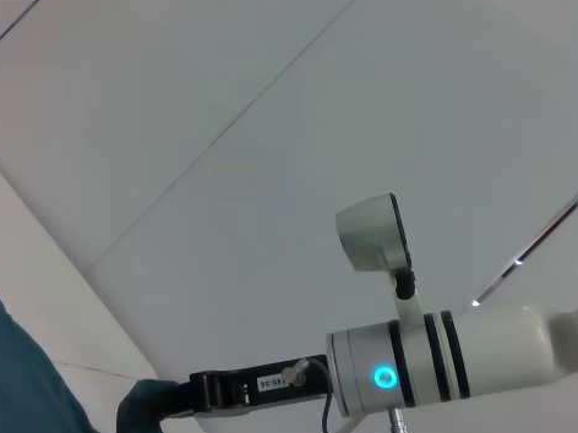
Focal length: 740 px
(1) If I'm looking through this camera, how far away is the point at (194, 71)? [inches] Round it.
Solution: I'd say 39 inches.
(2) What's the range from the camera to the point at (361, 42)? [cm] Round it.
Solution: Around 94 centimeters.
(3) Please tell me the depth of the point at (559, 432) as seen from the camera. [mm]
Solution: The depth is 777 millimeters.
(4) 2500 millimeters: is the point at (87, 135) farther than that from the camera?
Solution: no
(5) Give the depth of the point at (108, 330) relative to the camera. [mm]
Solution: Depth: 876 millimeters.
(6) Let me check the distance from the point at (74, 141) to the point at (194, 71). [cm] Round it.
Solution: Just about 20 centimeters.
